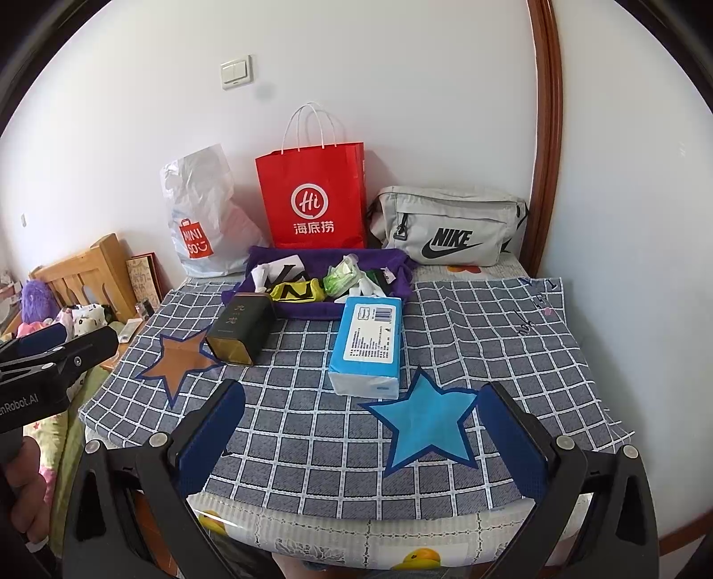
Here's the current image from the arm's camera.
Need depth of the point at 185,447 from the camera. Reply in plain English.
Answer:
I'd estimate 6.1 cm.
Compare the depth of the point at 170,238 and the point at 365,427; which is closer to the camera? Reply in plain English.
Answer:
The point at 365,427 is the nearer one.
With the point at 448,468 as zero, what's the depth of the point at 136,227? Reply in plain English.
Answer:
That's about 45.9 cm.
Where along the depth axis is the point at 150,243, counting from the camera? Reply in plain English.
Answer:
Looks like 77.1 cm.
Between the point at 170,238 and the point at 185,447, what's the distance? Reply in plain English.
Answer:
About 96.9 cm, straight-line.
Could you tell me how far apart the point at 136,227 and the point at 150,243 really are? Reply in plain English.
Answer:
It's about 9.1 cm.
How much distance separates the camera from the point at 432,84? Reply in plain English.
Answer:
The point at 432,84 sits about 49.4 cm away.
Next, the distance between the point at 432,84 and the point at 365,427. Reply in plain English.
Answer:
Around 73.1 cm.
